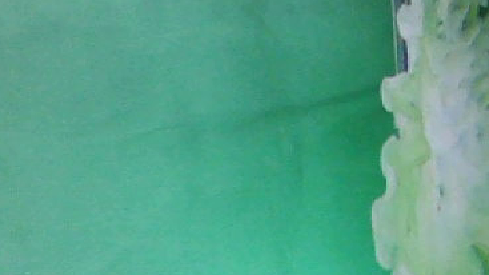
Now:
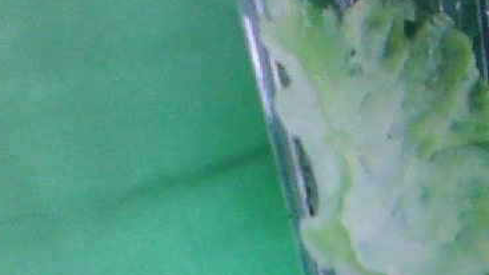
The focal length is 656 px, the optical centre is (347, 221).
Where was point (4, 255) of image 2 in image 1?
[155, 155]
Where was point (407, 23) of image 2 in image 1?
[480, 7]
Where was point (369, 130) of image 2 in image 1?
[448, 78]
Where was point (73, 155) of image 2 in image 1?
[223, 82]
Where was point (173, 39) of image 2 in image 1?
[312, 3]
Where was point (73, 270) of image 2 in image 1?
[205, 172]
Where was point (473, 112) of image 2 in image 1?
out of view
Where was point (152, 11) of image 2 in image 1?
out of view
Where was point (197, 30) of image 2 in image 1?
out of view
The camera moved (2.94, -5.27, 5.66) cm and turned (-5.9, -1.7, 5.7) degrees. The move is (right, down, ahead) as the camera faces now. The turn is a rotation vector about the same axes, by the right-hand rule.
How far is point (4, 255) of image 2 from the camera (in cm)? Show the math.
In image 1: (155, 155)
Lens distortion: small
Corrected for the turn = (155, 155) rotated by (5.9, 1.7, -5.7) degrees = (164, 105)
Parallax in x = 164 - 4 = 160 px
Pixels from centre = 164 - 347 = -183 px
Depth = (focal length * move right - pixels from centre * move ahead) / parallax = (656 * 2.94 - (-183) * 5.66) / 160 = (1928.64 - (-1035.78)) / 160 = 2964.42 / 160 = 18.5 cm
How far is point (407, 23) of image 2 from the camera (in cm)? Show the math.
In image 1: (480, 7)
Lens distortion: small
Corrected for the turn = (480, 7) rotated by (5.9, 1.7, -5.7) degrees = (480, -86)
Parallax in y = -86 - 23 = -109 px
Pixels from centre = -86 - 221 = -307 px
Depth = (focal length * move down - pixels from centre * move ahead) / parallax = (656 * (-5.27) - (-307) * 5.66) / (-109) = (-3457.12 - (-1737.62)) / (-109) = -1719.5 / (-109) = 15.8 cm
